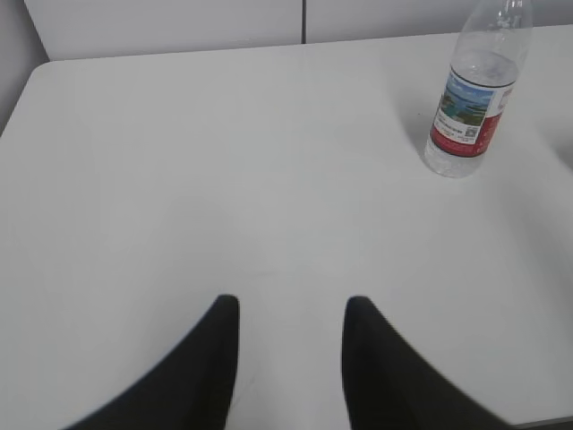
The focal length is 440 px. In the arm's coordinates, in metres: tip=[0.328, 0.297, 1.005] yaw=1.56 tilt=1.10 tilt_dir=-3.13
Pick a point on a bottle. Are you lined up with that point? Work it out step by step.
Bottle: pixel (492, 47)
Where the gripper would land, going straight down: below the image
Offset right in the image: about 0.168 m
Offset up in the image: about 0.297 m
Image right, in the arm's axes = (cos(yaw), sin(yaw)) = (cos(1.56), sin(1.56)) = (0.011, 1.000)
Image up, in the arm's axes = (-sin(yaw), cos(yaw)) = (-1.000, 0.011)
Move = offset right * image right + offset up * image up = 0.168 * (0.011, 1.000) + 0.297 * (-1.000, 0.011) = (-0.295, 0.171) m
Target = tip + move = (0.328, 0.297) + (-0.295, 0.171) = (0.033, 0.468) m
Distance to move = sqrt((-0.295)^2 + 0.171^2) = 0.341 m
Lined up (within 0.02 m)? 0.341 >= 0.02, so no
